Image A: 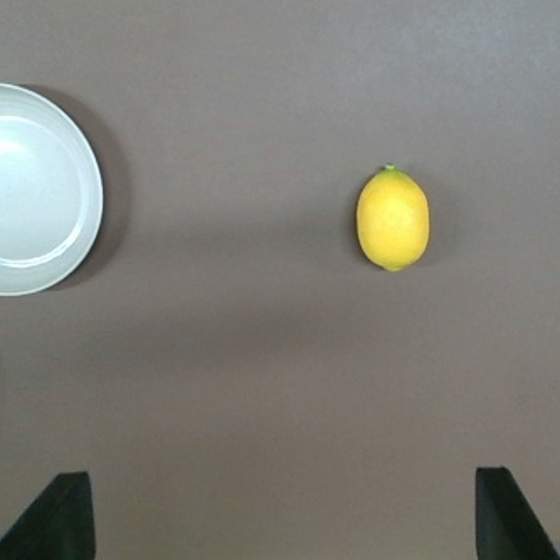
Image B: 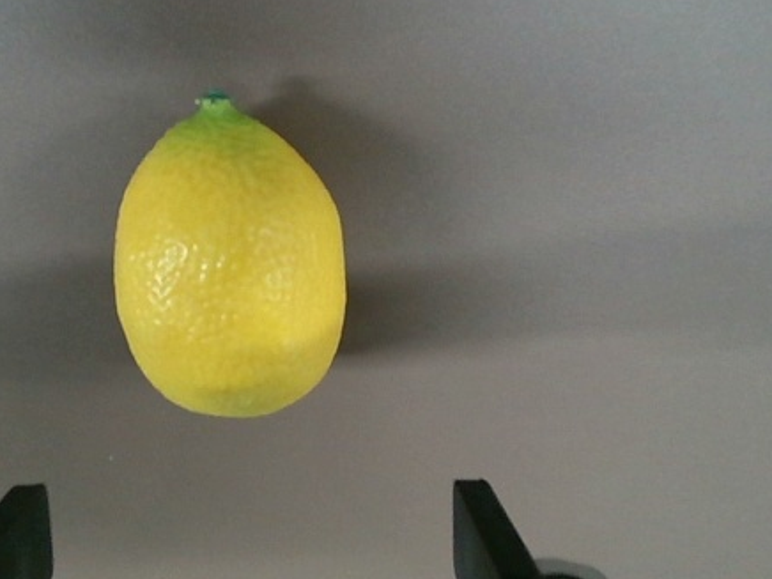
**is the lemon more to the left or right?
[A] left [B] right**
A

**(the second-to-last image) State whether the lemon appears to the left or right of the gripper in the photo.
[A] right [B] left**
A

